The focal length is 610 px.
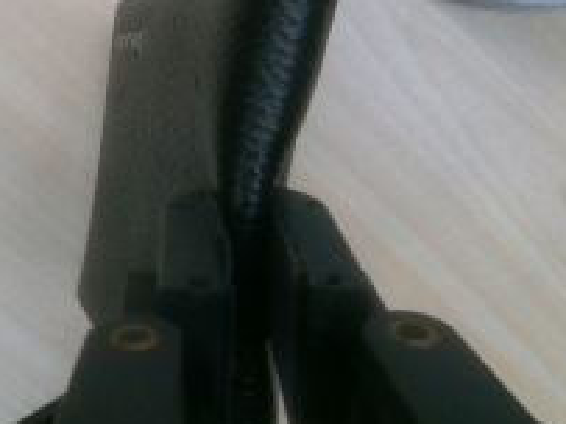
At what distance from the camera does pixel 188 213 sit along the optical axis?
93mm

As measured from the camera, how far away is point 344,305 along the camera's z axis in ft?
0.252

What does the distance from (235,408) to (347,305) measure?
32 mm

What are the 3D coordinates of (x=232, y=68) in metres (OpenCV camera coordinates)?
(-0.008, -0.022, 0.093)

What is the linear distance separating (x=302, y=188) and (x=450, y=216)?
0.197 feet

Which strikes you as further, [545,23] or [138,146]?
[545,23]

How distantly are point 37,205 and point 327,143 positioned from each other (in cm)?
11.4

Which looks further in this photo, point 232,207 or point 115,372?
point 232,207

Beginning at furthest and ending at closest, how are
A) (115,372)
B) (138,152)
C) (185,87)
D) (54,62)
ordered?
(54,62)
(138,152)
(185,87)
(115,372)

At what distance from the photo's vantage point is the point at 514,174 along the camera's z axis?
25.3 cm

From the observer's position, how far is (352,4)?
226mm

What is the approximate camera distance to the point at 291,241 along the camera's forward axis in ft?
0.287

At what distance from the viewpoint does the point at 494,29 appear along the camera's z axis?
0.237 m

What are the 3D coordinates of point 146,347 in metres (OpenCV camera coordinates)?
(-0.015, 0.015, 0.067)

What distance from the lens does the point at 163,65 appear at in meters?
0.142

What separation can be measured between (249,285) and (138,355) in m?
0.032

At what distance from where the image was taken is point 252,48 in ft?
0.300

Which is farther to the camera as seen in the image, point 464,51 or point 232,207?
point 464,51

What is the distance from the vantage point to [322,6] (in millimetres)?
93

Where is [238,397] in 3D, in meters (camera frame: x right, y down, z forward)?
(-0.007, 0.029, 0.097)

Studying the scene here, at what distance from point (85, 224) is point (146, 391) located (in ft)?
0.592

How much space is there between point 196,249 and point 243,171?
1.6 centimetres

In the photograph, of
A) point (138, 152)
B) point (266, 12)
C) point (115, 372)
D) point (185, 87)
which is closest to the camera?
point (115, 372)
